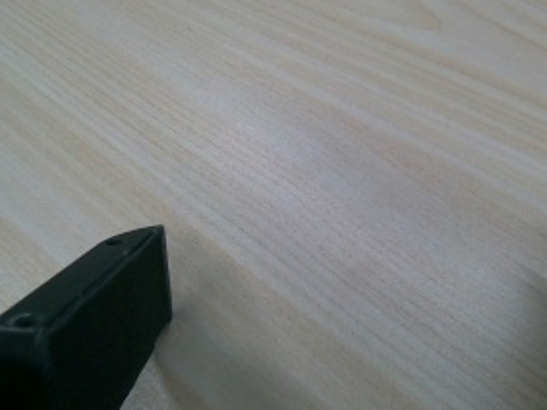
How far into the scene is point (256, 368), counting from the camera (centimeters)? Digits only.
9.4
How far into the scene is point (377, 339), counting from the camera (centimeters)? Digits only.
9.3
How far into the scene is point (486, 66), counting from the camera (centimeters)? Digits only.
12.7
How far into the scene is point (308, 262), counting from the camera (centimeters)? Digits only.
10.4
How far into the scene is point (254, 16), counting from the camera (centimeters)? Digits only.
14.7
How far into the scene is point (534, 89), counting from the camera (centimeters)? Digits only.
12.1
